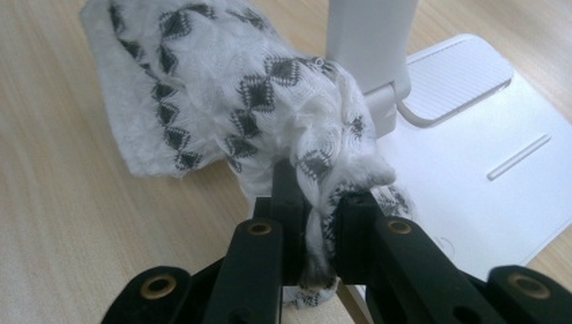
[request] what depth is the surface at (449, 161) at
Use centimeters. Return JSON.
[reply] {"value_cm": 14.9}
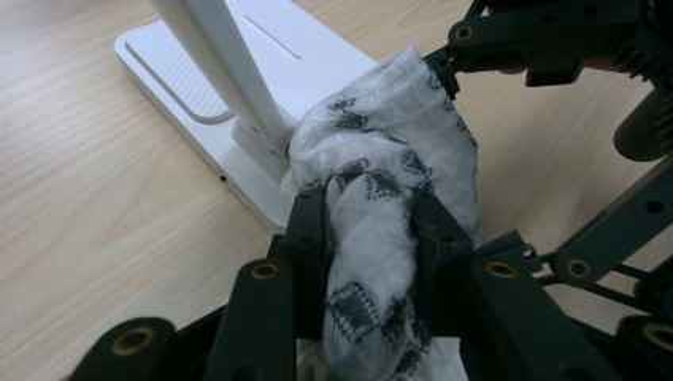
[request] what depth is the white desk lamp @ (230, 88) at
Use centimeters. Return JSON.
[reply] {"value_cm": 10.2}
